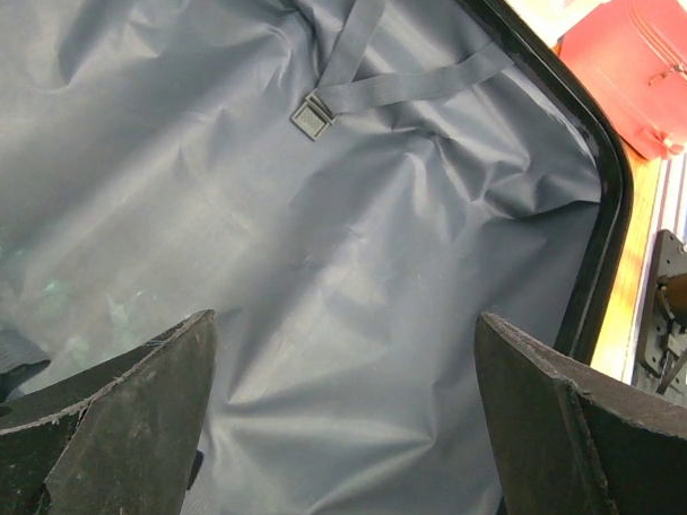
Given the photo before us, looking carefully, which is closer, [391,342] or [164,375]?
[164,375]

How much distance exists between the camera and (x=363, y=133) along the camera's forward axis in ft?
1.298

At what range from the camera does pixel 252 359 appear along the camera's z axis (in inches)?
11.55

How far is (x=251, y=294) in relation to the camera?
1.047 feet

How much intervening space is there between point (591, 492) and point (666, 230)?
641 millimetres

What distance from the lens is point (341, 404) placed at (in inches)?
12.05

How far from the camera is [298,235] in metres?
0.346

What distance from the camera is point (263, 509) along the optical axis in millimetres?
275

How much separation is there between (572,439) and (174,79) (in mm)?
337

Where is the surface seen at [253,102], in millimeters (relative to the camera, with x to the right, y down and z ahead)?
(-64, -111, 351)

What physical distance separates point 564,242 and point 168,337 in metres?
0.329

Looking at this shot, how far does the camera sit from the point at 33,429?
2.51 inches

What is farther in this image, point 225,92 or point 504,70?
point 504,70

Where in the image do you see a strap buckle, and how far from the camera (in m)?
(311, 116), 0.381 m

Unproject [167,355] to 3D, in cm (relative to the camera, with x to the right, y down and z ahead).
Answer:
(-3.9, 2.1, 10.7)

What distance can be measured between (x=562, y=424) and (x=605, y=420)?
0.048 feet

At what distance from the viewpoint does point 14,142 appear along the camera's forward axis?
0.282 metres

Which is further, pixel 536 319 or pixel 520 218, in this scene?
pixel 520 218
